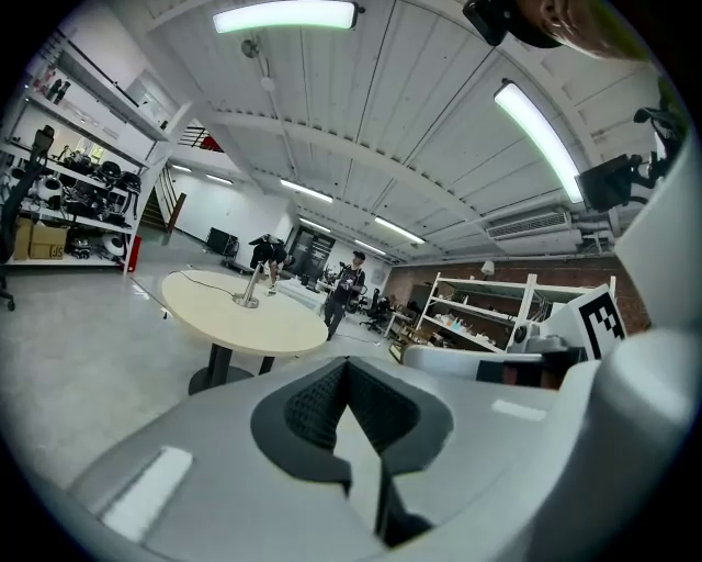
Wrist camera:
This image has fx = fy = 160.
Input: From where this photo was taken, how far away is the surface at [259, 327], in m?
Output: 0.674 m
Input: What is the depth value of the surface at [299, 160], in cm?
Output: 291.7 cm
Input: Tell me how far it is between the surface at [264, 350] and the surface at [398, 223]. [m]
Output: 4.235 m
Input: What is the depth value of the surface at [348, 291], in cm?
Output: 279.8 cm
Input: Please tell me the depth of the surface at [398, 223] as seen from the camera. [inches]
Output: 159.9 in
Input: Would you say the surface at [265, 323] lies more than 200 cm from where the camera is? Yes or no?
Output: no
